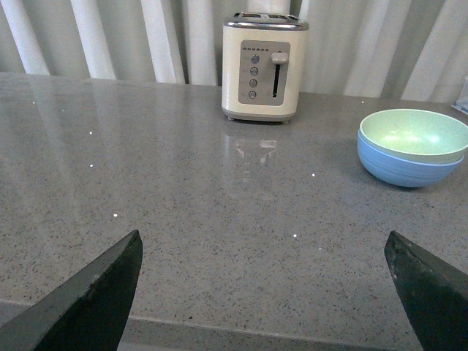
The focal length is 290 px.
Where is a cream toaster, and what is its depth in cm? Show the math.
Location: (262, 67)
Opposite edges: (222, 64), (302, 69)
Size in the image = √((302 - 222)² + (69 - 64)²) = 80 px
Actual size ≈ 14.8 cm
Distance from the camera = focal length × actual size / size in the image = 290 × 14.8 / 80 = 53.6 cm
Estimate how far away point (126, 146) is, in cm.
50.0
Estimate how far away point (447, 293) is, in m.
0.07
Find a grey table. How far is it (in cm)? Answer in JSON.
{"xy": [183, 205], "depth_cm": 36.4}
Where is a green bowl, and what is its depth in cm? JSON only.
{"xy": [414, 134], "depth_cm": 45.4}
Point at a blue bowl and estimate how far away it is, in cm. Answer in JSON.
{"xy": [398, 168], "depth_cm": 37.2}
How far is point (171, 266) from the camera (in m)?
0.28
